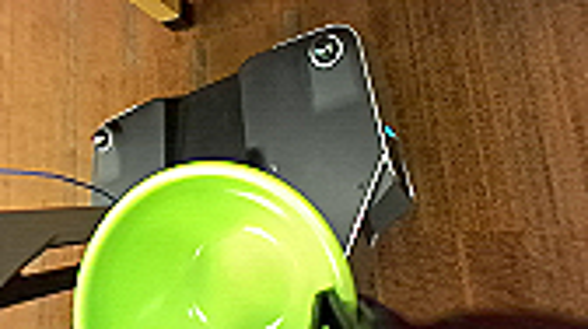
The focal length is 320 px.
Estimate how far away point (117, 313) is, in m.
0.161
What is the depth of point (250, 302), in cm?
16.7
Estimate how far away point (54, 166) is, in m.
1.212
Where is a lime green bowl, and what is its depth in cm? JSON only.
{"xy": [211, 253], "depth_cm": 17.9}
